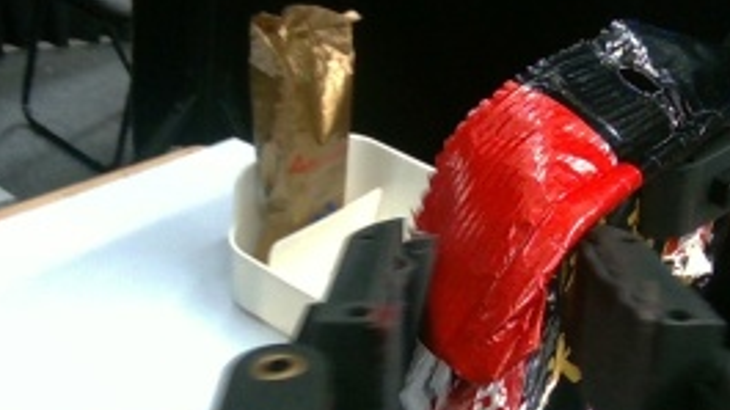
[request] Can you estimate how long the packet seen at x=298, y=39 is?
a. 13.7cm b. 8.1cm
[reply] a.
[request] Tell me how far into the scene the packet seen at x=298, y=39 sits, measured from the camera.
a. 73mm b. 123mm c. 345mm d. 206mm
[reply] c.
